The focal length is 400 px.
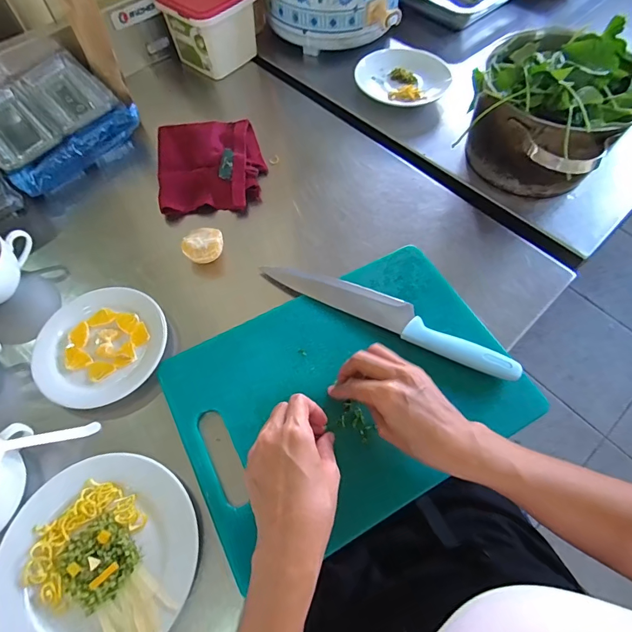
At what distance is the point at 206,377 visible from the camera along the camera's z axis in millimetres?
429

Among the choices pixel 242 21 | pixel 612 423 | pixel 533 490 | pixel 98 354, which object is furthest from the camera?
pixel 612 423

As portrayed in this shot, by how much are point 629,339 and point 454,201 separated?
1.353 m

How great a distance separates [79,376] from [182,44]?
22.75 inches

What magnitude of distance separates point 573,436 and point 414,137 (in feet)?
3.879

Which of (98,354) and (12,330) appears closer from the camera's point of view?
(98,354)

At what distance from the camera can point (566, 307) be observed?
1.451 m

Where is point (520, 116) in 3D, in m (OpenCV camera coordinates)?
(0.237, -0.232, 0.460)

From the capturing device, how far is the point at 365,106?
64.3cm

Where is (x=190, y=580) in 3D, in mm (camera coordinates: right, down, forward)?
(-110, 231, 346)

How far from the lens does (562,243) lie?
521 mm

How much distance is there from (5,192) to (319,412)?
1.679 feet

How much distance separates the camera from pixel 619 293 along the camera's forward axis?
1.529 metres

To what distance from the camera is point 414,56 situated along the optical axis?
66.5cm

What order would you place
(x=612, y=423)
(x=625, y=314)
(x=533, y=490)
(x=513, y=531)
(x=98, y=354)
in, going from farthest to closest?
(x=625, y=314) > (x=612, y=423) > (x=513, y=531) > (x=98, y=354) > (x=533, y=490)

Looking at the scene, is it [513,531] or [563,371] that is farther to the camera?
[563,371]

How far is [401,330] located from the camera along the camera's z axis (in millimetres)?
446

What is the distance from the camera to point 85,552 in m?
0.354

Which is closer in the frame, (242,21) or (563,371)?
(242,21)

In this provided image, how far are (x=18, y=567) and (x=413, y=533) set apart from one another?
41.9 centimetres

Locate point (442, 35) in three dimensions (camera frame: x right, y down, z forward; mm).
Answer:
(244, -542, 766)

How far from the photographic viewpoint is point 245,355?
0.440m

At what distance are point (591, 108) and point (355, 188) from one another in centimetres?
28.3
